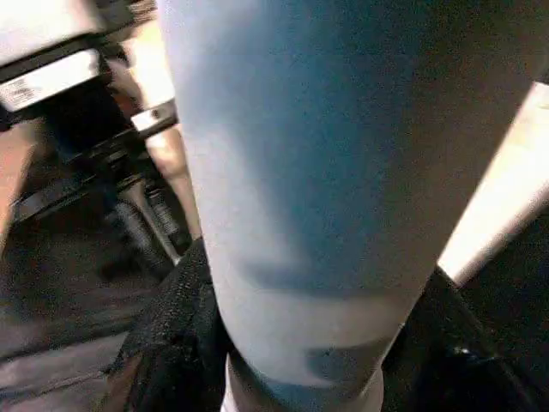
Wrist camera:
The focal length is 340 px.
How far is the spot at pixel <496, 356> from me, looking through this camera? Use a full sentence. The depth at the spot at pixel <496, 356> is 6.4 cm.
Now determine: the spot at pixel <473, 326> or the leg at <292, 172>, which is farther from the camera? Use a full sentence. Between the spot at pixel <473, 326> and the leg at <292, 172>, the object deeper in the scene is the spot at pixel <473, 326>.
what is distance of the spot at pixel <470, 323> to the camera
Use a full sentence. From the viewpoint of this photo, the spot at pixel <470, 323> is 7.1 cm away.
